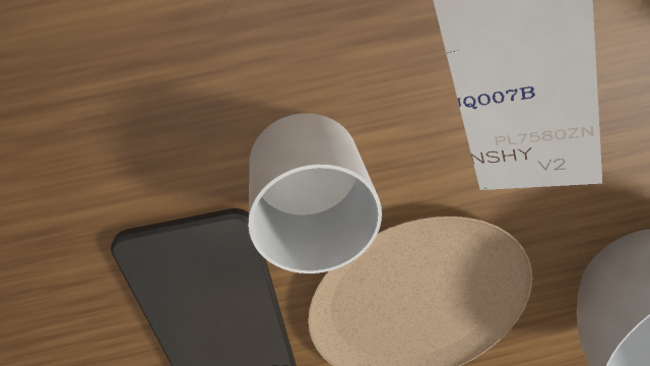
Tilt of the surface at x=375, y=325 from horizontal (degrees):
0
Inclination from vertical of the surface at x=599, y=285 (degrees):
25
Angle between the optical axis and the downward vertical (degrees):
32
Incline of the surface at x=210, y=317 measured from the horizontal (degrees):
0
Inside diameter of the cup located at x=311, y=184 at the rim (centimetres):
5.1
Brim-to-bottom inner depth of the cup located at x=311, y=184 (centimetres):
4.2
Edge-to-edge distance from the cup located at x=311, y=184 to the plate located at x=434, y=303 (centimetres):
2.6
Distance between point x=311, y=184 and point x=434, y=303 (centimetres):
12.7
